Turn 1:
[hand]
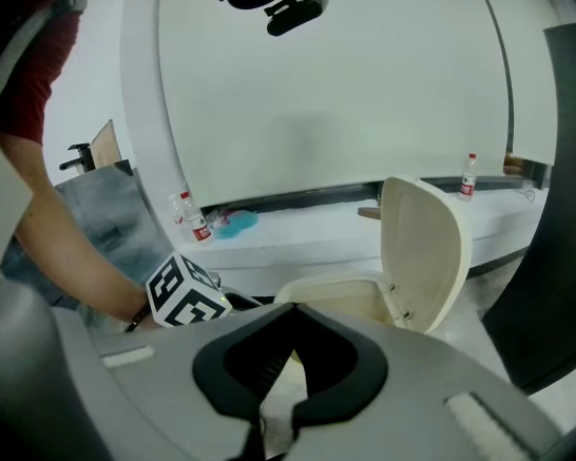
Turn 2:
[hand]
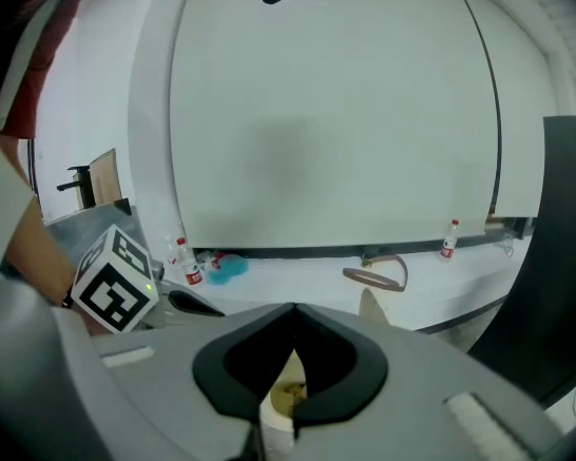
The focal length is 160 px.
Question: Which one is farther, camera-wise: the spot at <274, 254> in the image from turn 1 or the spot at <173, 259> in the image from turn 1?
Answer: The spot at <274, 254> in the image from turn 1 is more distant.

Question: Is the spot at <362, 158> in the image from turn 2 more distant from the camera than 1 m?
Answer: No.

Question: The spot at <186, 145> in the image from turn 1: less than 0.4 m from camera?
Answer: No.

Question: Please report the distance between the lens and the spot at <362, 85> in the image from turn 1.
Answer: Roughly 0.414 m from the viewpoint.

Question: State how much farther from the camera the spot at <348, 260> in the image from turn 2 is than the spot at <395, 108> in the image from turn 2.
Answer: Roughly 0.301 m.

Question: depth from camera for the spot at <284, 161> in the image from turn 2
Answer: Roughly 0.572 m.

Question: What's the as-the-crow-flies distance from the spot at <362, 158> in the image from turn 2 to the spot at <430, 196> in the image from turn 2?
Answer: Approximately 0.373 m.

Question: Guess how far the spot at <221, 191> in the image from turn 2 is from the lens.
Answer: 0.627 m or so.

